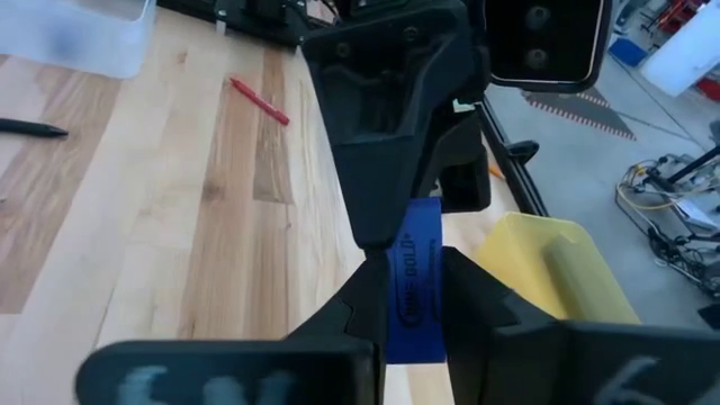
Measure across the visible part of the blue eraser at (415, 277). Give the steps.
Physical size ≈ 4.7 cm
Edges: (415, 199), (415, 363)
Size in pixels = 363 - 199 = 164 px
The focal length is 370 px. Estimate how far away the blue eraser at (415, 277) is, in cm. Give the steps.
Depth = focal length * physical size / size in pixels = 370 * 4.7 / 164 = 10.6 cm
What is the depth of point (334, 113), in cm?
13.5
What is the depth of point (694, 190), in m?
2.822
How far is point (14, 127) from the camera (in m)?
0.285
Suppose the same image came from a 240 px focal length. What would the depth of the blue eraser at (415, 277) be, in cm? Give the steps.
Depth = focal length * physical size / size in pixels = 240 * 4.7 / 164 = 6.9 cm
